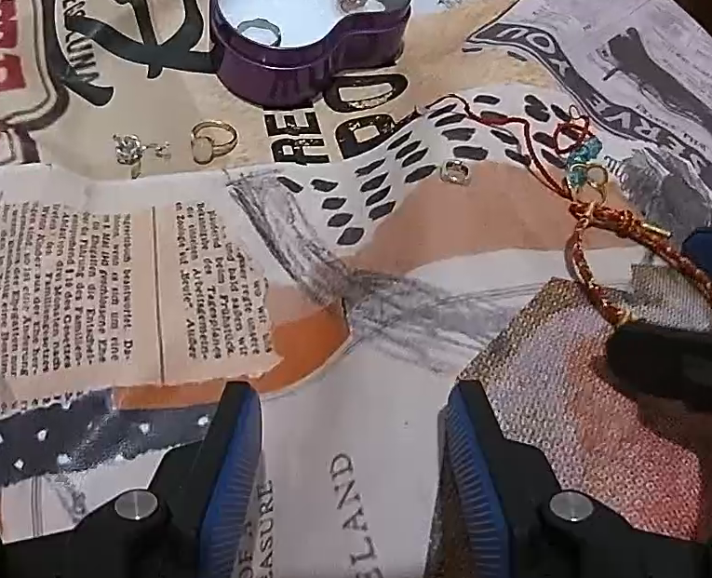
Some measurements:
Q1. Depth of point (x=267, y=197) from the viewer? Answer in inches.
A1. about 8.3in

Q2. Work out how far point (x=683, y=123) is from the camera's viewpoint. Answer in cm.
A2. about 24.6cm

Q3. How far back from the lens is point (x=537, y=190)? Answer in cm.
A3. about 18.7cm

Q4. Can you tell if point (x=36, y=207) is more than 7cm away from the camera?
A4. yes

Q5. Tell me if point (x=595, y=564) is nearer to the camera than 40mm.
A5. no

